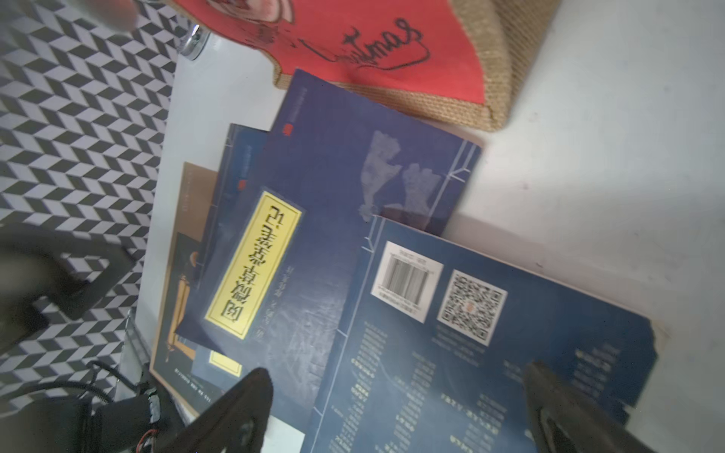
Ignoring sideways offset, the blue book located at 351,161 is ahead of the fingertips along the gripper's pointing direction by 0.097 meters.
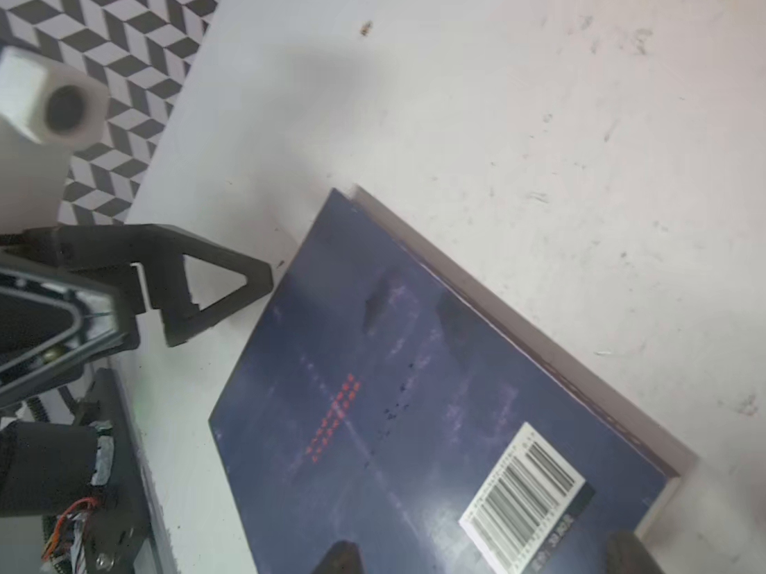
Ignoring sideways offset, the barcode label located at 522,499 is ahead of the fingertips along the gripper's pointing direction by 0.039 meters.
